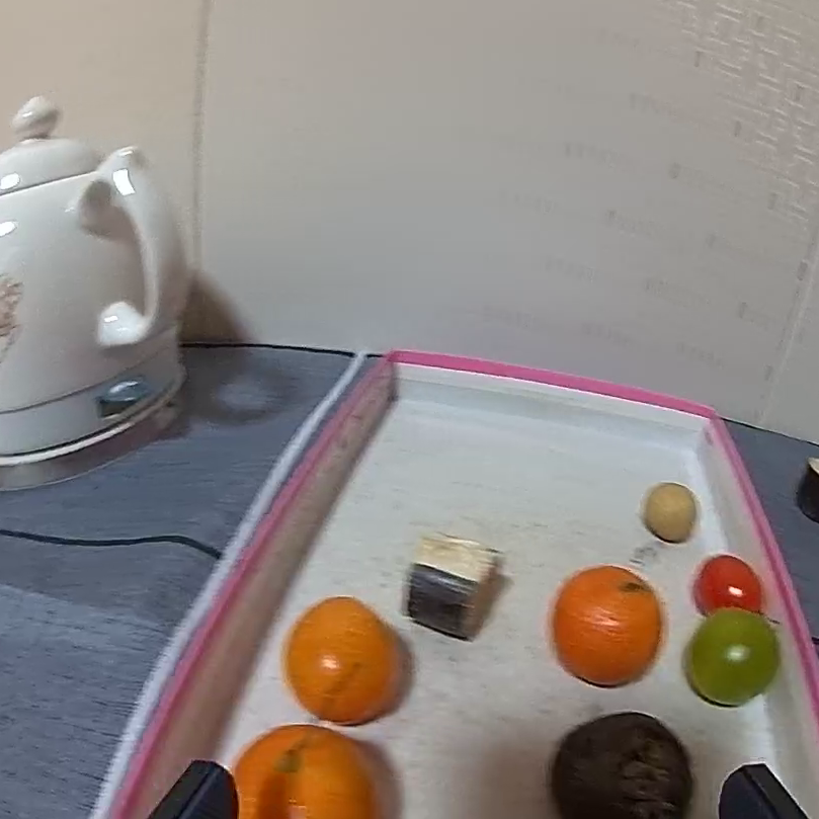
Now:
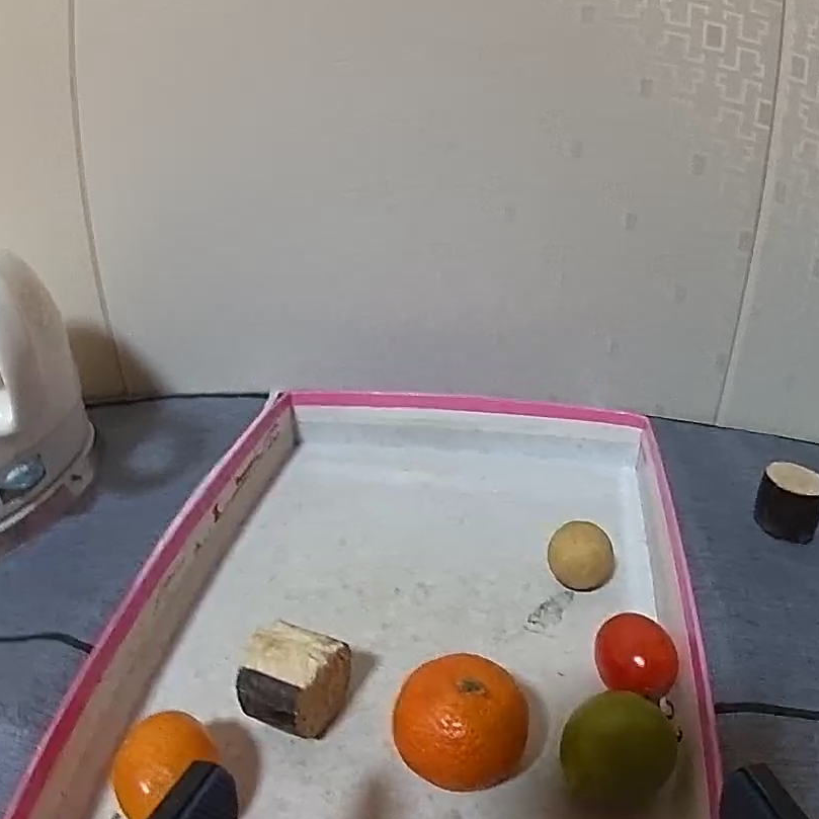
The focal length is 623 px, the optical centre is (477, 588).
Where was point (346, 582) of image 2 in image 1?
[467, 516]
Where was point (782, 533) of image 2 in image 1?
[818, 517]
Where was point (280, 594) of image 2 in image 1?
[407, 520]
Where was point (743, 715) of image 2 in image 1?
hidden
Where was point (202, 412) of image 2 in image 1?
[289, 362]
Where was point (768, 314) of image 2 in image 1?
[812, 335]
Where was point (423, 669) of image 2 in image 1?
[583, 574]
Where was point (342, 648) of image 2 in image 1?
[497, 558]
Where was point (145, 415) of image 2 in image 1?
[228, 359]
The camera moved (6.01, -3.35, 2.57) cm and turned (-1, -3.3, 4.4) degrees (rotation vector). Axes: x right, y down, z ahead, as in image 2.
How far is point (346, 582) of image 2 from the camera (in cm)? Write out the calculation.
Same point in image 1: (467, 516)
Lens distortion: small
Without the rotation = (467, 516) rotated by (1, 3.3, -4.4) degrees = (497, 505)
Shift in x = 497 - 346 = 151 px
Pixels from centre = 497 - 477 = 20 px
Depth = (focal length · move right - pixels from centre · move ahead) / shift = (623 · 6.01 - 20 · 2.57) / 151 = (3744.23 - 51.4) / 151 = 3692.83 / 151 = 24.5 cm
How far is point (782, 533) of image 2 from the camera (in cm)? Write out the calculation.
Same point in image 1: (818, 517)
Lens distortion: too large to triangulate
Depth by eye ≈ 27.0 cm
